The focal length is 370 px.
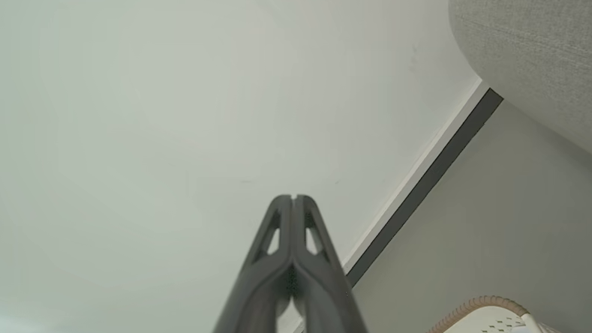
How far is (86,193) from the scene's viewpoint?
742 mm

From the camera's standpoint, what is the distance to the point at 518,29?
0.280 metres

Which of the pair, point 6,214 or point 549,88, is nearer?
point 549,88

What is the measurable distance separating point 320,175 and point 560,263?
0.435 metres

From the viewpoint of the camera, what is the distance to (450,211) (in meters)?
0.733

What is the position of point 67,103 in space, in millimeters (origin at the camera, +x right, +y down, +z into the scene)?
(-409, -113, 650)

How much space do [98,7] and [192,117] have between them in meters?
0.224

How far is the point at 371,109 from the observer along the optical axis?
0.701 m

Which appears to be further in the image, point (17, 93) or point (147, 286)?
point (147, 286)

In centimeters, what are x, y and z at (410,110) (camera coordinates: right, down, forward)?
(22.0, -10.8, 71.0)

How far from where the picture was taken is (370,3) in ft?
2.000

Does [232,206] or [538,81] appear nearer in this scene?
[538,81]

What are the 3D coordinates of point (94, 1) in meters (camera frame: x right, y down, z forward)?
(-0.317, -0.259, 0.578)

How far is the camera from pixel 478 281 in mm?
608

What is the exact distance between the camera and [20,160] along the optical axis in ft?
2.286

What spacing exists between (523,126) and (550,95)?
0.429 metres

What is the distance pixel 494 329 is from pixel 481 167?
345 mm

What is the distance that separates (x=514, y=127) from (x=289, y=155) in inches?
16.61

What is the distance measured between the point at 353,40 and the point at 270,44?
0.469 ft

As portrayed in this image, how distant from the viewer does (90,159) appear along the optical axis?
70.7 cm

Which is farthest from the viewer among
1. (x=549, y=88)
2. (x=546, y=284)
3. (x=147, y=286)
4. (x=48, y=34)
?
(x=147, y=286)

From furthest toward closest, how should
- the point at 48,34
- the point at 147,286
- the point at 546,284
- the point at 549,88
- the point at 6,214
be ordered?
1. the point at 147,286
2. the point at 6,214
3. the point at 48,34
4. the point at 546,284
5. the point at 549,88

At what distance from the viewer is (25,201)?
0.739m
